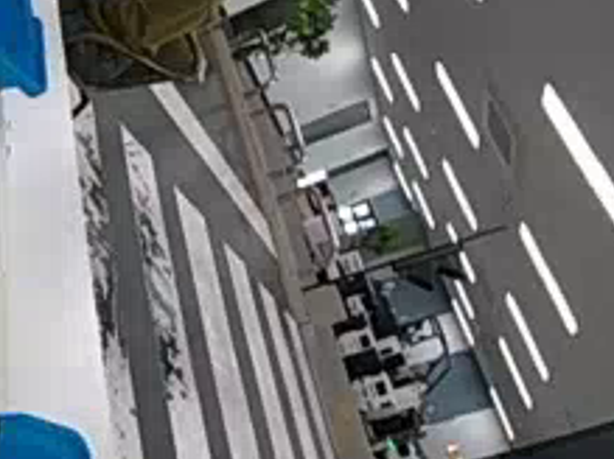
When you look at this picture and think about how far things are from the camera, which would you say is nearer, pixel (388, 440) or pixel (284, 258)?
pixel (284, 258)
Pixel (548, 177) — depth? (in m) Round it. Digits only.
5.7
i need the depth for pixel (172, 174)
(in m) Round it. Digits only.
4.2
